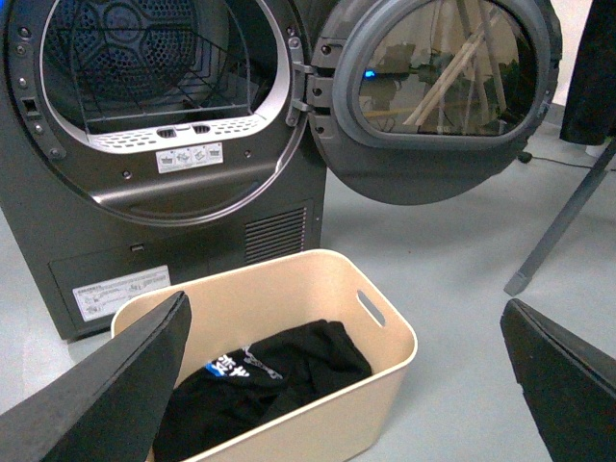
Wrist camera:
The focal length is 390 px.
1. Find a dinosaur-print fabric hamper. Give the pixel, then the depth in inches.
not in frame
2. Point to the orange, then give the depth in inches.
can't see any orange
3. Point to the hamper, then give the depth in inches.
x=380, y=380, 17.3 inches
